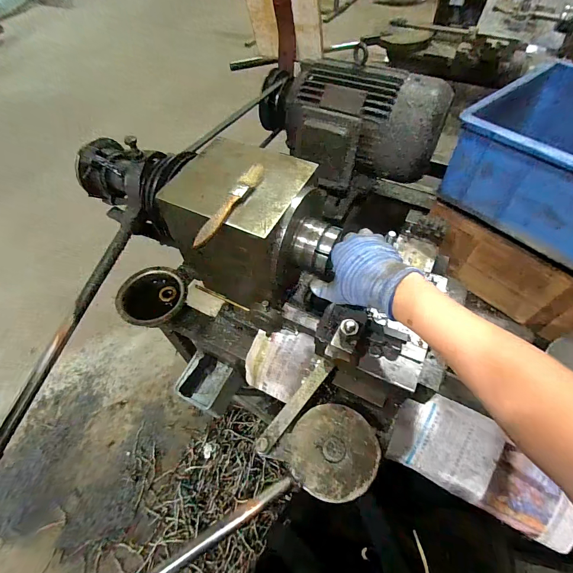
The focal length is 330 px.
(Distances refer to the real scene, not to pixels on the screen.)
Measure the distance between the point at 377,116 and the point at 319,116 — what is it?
107 mm

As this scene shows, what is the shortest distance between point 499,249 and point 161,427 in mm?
1225

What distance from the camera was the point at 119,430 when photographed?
4.103 feet

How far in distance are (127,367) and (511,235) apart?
4.611 ft

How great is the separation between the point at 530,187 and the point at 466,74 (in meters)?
0.779

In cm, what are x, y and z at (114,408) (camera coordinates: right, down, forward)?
(-67.9, 48.0, 130.3)

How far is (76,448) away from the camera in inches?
48.16

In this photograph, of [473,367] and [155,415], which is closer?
[473,367]

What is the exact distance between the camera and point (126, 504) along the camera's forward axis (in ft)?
3.613

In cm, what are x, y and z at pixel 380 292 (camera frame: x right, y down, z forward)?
(9.7, 0.6, 33.8)

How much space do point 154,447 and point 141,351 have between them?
40.9 centimetres

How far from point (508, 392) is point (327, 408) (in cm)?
20.1

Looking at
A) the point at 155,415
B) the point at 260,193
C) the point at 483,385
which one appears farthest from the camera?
the point at 155,415

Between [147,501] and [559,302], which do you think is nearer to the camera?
[559,302]

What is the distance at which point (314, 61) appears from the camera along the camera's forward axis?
0.665 metres

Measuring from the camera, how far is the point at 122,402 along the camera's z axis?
4.293 feet

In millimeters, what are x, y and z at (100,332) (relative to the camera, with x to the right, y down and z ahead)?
(-822, 202, 1456)

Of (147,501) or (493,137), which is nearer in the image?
(493,137)

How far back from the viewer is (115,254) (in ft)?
1.646

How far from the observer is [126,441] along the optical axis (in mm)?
1225

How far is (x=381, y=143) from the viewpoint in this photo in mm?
634

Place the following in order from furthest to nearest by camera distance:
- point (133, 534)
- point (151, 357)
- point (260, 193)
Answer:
point (151, 357)
point (133, 534)
point (260, 193)

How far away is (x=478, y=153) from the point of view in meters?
0.499
